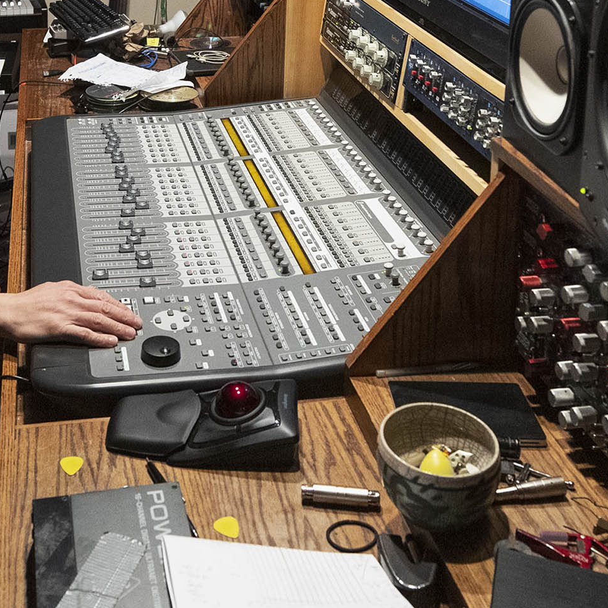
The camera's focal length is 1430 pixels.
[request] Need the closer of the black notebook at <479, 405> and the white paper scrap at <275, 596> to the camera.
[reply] It looks like the white paper scrap is nearer.
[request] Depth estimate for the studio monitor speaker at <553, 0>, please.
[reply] Somewhere near 125 cm.
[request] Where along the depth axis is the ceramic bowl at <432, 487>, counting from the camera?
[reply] About 123 cm from the camera.
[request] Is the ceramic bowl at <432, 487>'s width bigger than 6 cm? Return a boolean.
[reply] true
